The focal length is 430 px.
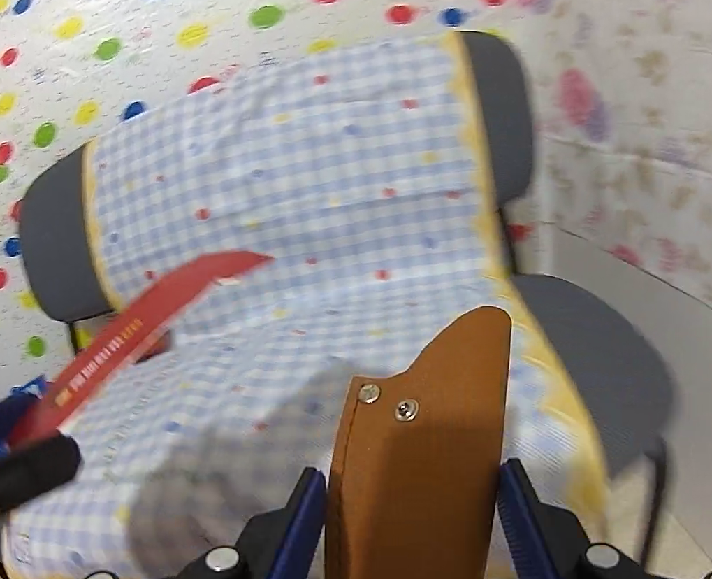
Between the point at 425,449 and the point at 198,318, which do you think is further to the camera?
the point at 198,318

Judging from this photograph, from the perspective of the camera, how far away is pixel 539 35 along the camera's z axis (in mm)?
668

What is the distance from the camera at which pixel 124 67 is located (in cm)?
58.7

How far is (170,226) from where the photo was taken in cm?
56.6

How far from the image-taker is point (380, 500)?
111 millimetres

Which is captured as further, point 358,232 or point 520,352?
point 358,232

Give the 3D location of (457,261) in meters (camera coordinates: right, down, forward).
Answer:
(0.136, -0.041, 0.578)

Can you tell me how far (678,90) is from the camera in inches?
16.14

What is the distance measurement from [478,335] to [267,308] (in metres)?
0.50

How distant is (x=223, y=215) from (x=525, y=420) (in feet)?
1.49

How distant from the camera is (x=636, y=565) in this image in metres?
0.06

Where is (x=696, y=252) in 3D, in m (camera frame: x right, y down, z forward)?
(0.458, -0.075, 0.456)

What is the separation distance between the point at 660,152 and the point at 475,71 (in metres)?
0.28

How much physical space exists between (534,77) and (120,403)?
888 millimetres

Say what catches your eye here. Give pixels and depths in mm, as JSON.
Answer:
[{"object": "sheath", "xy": [420, 516], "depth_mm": 105}]

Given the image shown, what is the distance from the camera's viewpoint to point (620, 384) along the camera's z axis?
0.29 meters

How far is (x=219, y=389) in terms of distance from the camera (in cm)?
42.1

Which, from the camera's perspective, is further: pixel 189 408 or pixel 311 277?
pixel 311 277
